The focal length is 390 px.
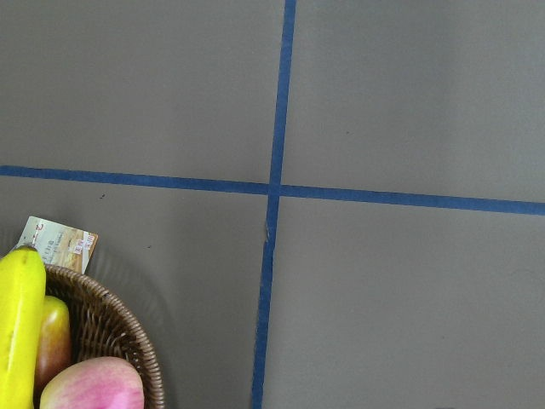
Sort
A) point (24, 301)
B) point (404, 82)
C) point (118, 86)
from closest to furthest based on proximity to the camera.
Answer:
point (24, 301), point (404, 82), point (118, 86)

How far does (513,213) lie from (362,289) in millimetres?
139

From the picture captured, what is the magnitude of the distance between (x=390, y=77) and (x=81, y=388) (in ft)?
1.120

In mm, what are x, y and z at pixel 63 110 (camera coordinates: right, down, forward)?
(-200, -88, 375)

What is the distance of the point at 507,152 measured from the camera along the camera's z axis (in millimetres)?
328

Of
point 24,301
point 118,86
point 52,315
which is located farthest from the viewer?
point 118,86

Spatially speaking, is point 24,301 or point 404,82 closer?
point 24,301

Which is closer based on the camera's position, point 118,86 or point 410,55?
point 410,55

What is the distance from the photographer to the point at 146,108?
0.366 m

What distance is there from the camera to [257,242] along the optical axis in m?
0.348

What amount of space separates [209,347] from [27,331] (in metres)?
0.141

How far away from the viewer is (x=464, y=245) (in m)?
0.328

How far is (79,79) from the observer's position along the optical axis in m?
0.375

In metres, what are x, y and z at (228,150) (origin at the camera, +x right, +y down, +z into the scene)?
(-0.040, -0.047, 0.355)

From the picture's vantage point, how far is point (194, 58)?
0.363m

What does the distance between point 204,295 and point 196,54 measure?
22.0 cm

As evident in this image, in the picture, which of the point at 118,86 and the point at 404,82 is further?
the point at 118,86

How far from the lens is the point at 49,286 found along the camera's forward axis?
339mm

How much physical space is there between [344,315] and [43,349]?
0.243 metres

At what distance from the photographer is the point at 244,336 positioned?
34.6 centimetres

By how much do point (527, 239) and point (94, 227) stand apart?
1.240 feet

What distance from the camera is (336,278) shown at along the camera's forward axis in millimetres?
339

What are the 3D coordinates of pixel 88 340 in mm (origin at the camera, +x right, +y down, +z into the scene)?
(-164, 122, 348)
